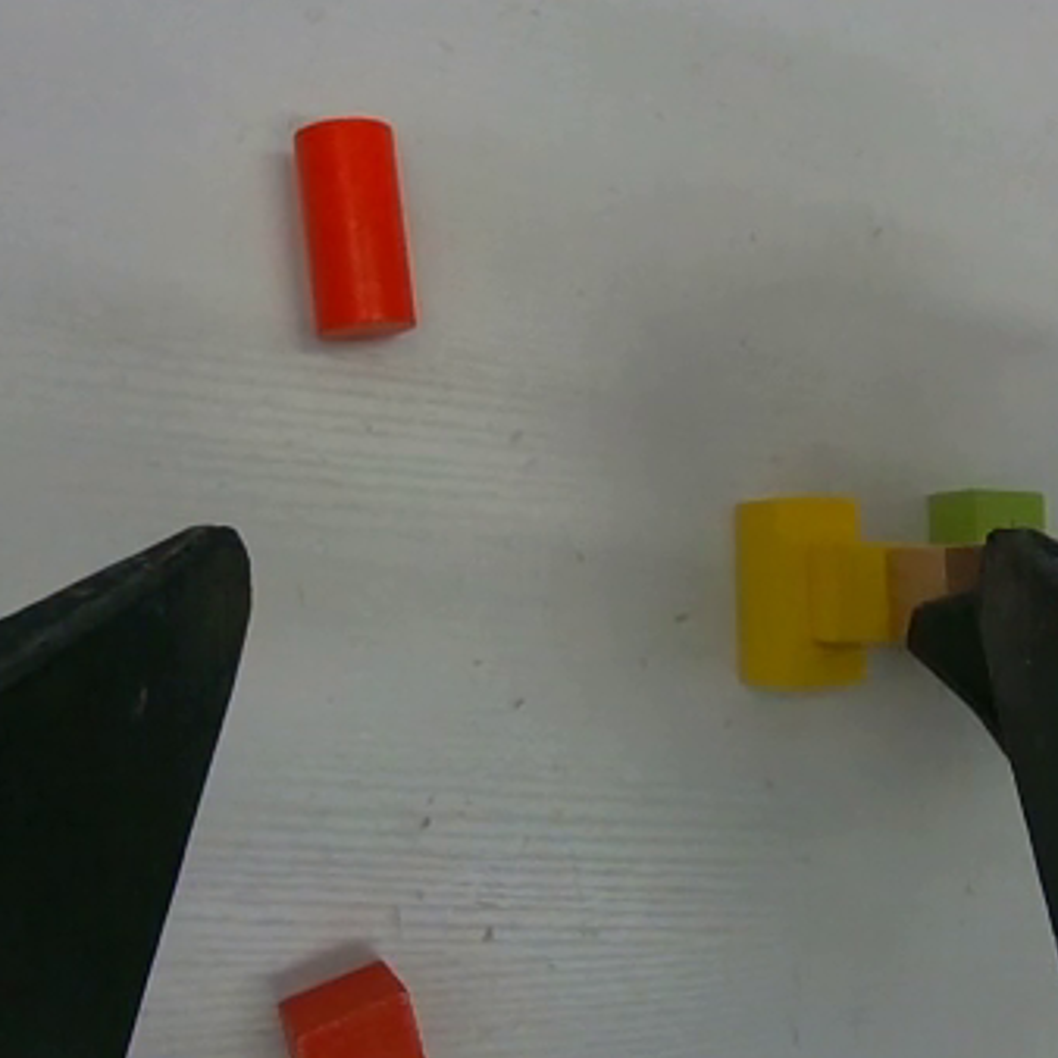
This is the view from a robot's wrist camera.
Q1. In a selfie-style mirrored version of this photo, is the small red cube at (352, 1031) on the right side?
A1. yes

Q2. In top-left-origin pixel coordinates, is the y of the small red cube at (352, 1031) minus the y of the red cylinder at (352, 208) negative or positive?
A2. positive

